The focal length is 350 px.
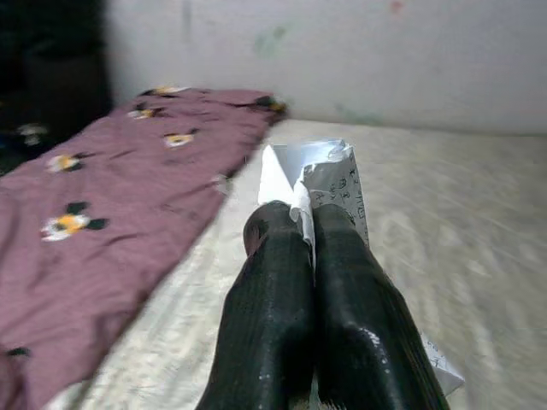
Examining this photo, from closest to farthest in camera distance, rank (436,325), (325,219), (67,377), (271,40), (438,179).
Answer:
(325,219), (67,377), (436,325), (438,179), (271,40)

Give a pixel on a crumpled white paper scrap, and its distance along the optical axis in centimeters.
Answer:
[319,175], 11.5 centimeters

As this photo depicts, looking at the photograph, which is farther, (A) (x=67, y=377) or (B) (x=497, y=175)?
(B) (x=497, y=175)

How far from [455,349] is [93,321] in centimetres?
52.0

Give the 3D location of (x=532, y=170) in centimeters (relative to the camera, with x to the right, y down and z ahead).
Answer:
(70.7, -8.6, 94.0)

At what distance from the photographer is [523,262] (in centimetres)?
64.7

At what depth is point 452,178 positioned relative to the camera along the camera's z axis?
2.980 feet

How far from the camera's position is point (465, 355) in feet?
1.603

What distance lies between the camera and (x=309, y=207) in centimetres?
9.5

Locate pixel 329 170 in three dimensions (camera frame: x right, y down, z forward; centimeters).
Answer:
(1.9, -1.1, 11.8)

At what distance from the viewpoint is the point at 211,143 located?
1031mm

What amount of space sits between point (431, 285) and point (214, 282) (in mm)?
375

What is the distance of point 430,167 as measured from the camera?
3.158 feet

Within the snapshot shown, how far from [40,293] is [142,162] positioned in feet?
1.533

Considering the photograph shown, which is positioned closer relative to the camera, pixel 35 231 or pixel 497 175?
pixel 35 231

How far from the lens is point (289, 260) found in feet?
0.217

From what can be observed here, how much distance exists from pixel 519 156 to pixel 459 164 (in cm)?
19.6

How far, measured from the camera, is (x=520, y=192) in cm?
85.4
